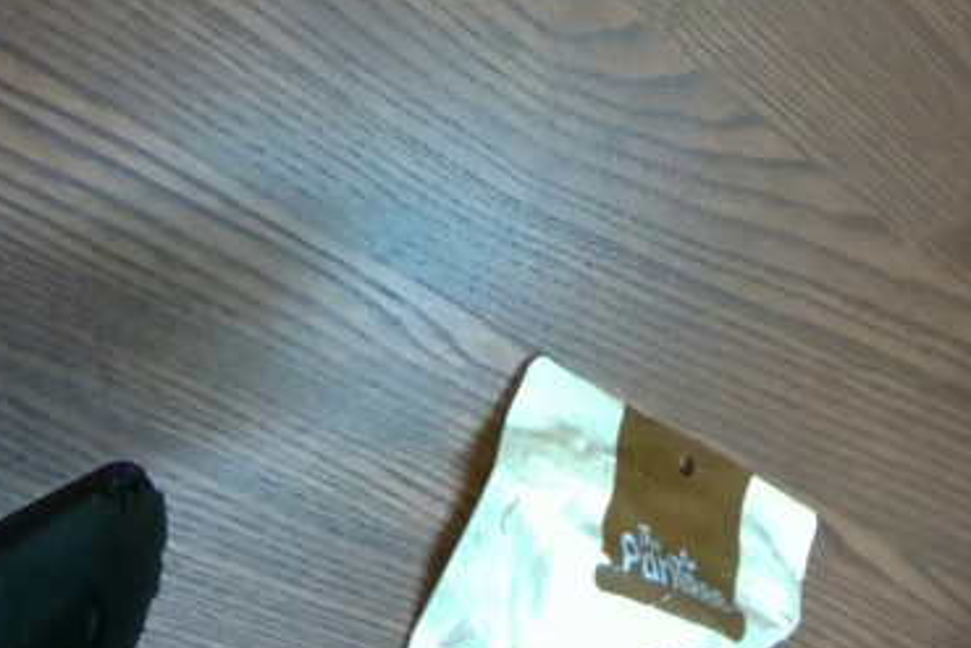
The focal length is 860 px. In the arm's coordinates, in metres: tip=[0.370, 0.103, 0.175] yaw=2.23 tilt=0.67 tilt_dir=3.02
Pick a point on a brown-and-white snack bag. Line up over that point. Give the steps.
Brown-and-white snack bag: pixel (628, 562)
Where the gripper would land: (300, 320)
Offset right in the picture ≈ 0.109 m
Offset up in the picture ≈ -0.090 m
Picture right, in the arm's axes = (cos(yaw), sin(yaw)) = (cos(2.23), sin(2.23)) = (-0.612, 0.790)
Picture up, in the arm's axes = (-sin(yaw), cos(yaw)) = (-0.790, -0.612)
Move = offset right × picture right + offset up × picture up = 0.109 × (-0.612, 0.790) + (-0.090) × (-0.790, -0.612) = (0.004, 0.141) m
New position = tip + move = (0.370, 0.103) + (0.004, 0.141) = (0.374, 0.244) m
Length of the move = √(0.004² + 0.141²) = 0.141 m
Lined up already (within 0.02 m)? 0.141 ≥ 0.02, so no
